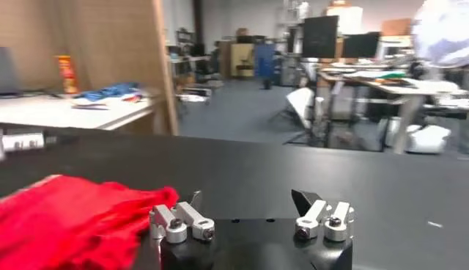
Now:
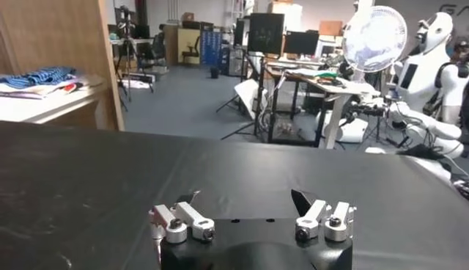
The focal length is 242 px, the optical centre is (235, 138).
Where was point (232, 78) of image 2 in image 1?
[286, 88]
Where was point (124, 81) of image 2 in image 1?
[182, 95]
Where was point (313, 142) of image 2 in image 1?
[376, 151]
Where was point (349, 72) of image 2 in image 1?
[419, 72]
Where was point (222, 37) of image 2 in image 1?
[275, 49]
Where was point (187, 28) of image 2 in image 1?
[241, 42]
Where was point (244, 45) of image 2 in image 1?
[296, 53]
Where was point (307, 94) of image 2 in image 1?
[368, 100]
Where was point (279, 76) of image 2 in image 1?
[335, 81]
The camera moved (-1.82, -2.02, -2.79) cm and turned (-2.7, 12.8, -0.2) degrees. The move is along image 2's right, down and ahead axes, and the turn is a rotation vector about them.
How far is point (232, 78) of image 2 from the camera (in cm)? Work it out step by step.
Same point in image 1: (286, 88)
Lens distortion: small
With the camera's turn undone = (286, 88) rotated by (2.7, -12.8, 0.2) degrees = (232, 77)
Shift in y = 77 - 78 = -1 px, too small to triangulate
Estimated depth ≈ 588.6 cm
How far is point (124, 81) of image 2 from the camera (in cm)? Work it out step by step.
Same point in image 1: (182, 95)
Lens distortion: small
With the camera's turn undone = (182, 95) rotated by (2.7, -12.8, 0.2) degrees = (121, 79)
Shift in x = 121 - 124 = -3 px, too small to triangulate
Estimated depth ≈ 447.8 cm
